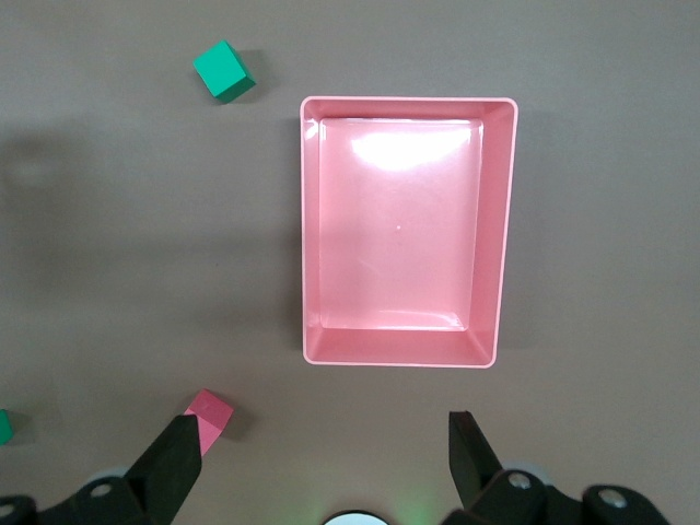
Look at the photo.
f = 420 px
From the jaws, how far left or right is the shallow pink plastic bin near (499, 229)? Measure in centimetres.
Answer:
right: 19.1 cm
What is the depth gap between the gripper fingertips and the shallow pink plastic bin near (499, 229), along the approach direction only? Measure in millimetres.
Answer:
approx. 354 mm
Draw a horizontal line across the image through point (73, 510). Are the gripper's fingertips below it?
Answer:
no
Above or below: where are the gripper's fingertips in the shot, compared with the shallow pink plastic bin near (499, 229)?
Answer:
below
